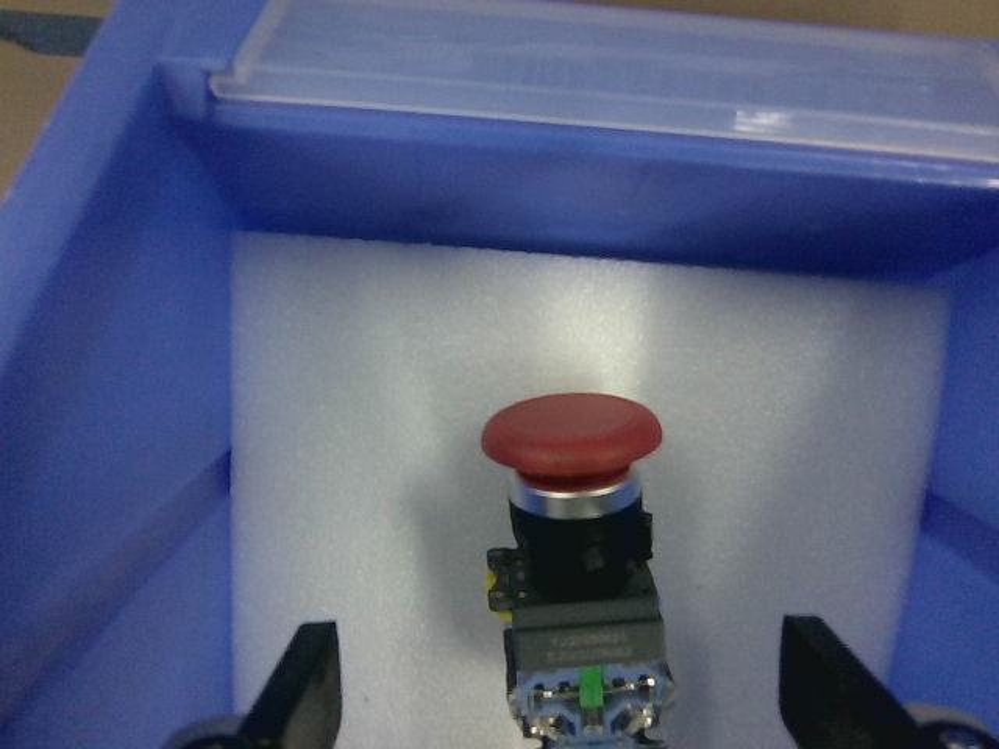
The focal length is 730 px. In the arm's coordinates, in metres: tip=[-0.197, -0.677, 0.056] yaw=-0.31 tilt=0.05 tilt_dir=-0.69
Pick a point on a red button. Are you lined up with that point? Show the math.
Red button: at (567, 440)
Where the gripper would land: (556, 635)
Gap right in the picture ~ 0.002 m
Gap up in the picture ~ 0.045 m
Picture right, in the arm's axes = (cos(yaw), sin(yaw)) = (cos(-0.31), sin(-0.31)) = (0.952, -0.305)
Picture up, in the arm's axes = (-sin(yaw), cos(yaw)) = (0.305, 0.952)
Move = gap right * picture right + gap up * picture up = 0.002 * (0.952, -0.305) + 0.045 * (0.305, 0.952) = (0.016, 0.042) m
Target = tip + move = (-0.197, -0.677) + (0.016, 0.042) = (-0.181, -0.635) m
Length of the move = sqrt(0.016**2 + 0.042**2) = 0.045 m
Lined up (within 0.02 m)? 0.045 >= 0.02, so no
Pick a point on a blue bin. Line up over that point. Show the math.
Blue bin: at (130, 198)
Where the gripper would land: (556, 635)
Gap right in the picture ~ -0.072 m
Gap up in the picture ~ 0.093 m
Picture right, in the arm's axes = (cos(yaw), sin(yaw)) = (cos(-0.31), sin(-0.31)) = (0.952, -0.305)
Picture up, in the arm's axes = (-sin(yaw), cos(yaw)) = (0.305, 0.952)
Move = gap right * picture right + gap up * picture up = -0.072 * (0.952, -0.305) + 0.093 * (0.305, 0.952) = (-0.040, 0.110) m
Target = tip + move = (-0.197, -0.677) + (-0.040, 0.110) = (-0.237, -0.567) m
Length of the move = sqrt((-0.040)**2 + 0.110**2) = 0.117 m
Lined up already (within 0.02 m)? 0.117 >= 0.02, so no
